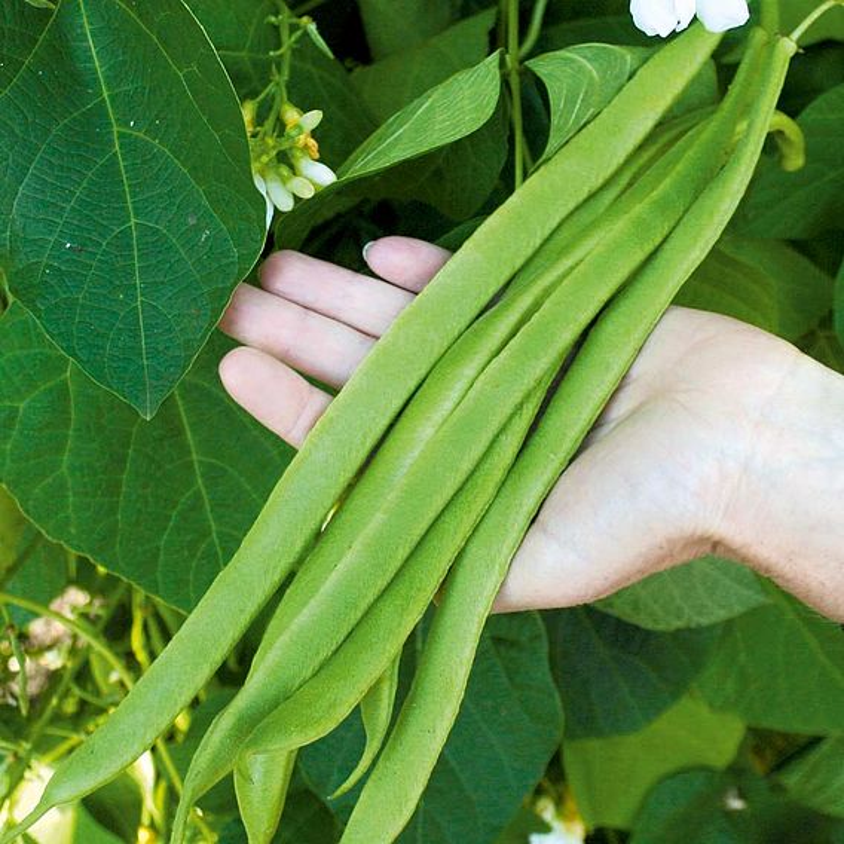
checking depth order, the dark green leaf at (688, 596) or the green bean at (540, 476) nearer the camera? green bean
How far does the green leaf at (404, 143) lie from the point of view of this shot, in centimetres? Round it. 58
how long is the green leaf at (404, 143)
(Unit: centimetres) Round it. 9
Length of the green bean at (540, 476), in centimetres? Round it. 28
